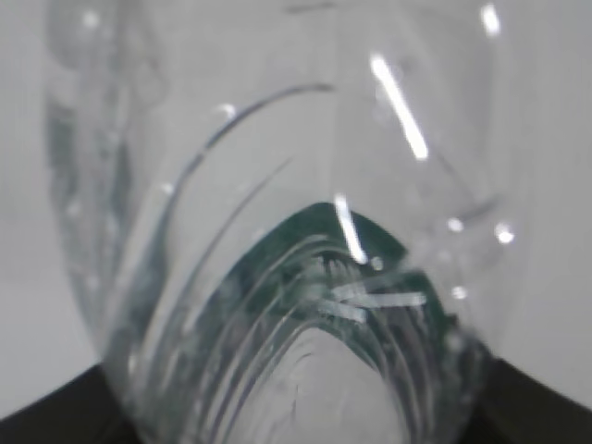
What distance separates the surface at [18, 251] from the camera, in inches? Answer in JSON. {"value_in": 11.6}
How far is the surface at [22, 255] from me, looking through this camera, in inches? Answer in JSON. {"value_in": 11.7}
Estimate the true distance between the surface at [544, 235] and the surface at [57, 15]. Use inches. Answer in JSON. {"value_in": 13.1}
Tell me the distance from the camera to the surface at [571, 200]. Use inches. Answer in JSON. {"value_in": 11.9}
hey which is further back, the surface at [527, 30] or the surface at [57, 15]
Answer in JSON. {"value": "surface at [527, 30]"}
Need depth of the surface at [48, 355] from the camera. Use inches. Answer in JSON. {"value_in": 13.7}
Can you estimate how far the surface at [22, 255] is from the surface at [48, 355], in inches? Answer in JSON. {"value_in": 3.8}
I'm checking: the surface at [544, 235] further than 20 inches from the camera? Answer in JSON. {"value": false}
